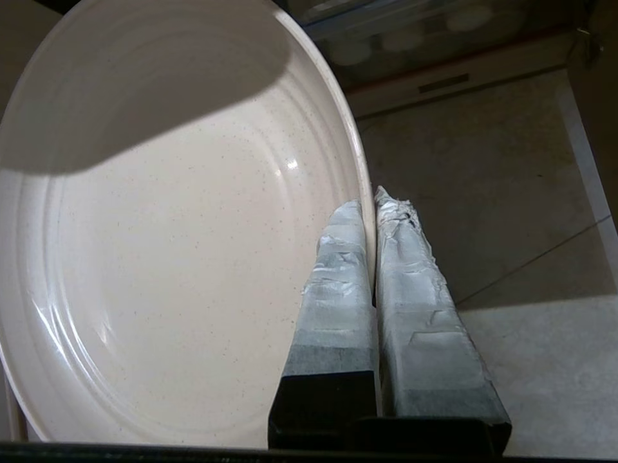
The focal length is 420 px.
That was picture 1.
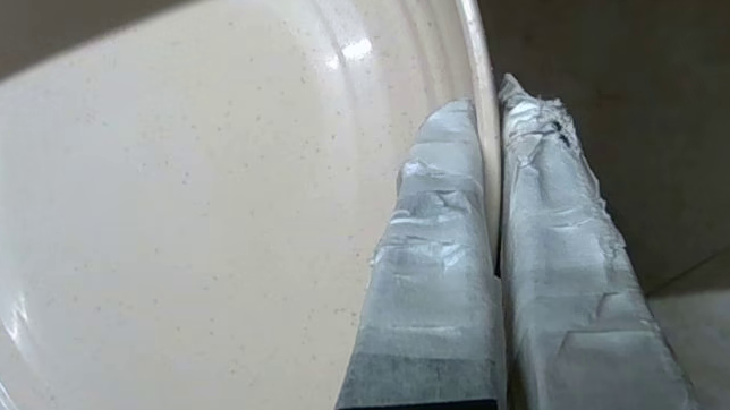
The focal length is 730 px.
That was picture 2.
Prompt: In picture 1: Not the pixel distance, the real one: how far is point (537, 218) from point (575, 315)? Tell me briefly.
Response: Around 6.3 in.

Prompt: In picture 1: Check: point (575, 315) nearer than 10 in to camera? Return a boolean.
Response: false

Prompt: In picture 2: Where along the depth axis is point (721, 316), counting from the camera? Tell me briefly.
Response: Estimated at 26.2 in.

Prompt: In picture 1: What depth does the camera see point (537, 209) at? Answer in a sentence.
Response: The depth is 24.6 in.

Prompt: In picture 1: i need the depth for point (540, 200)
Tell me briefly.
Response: Around 24.5 in.

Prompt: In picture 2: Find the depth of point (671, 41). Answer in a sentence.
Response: I'd estimate 25.4 in.

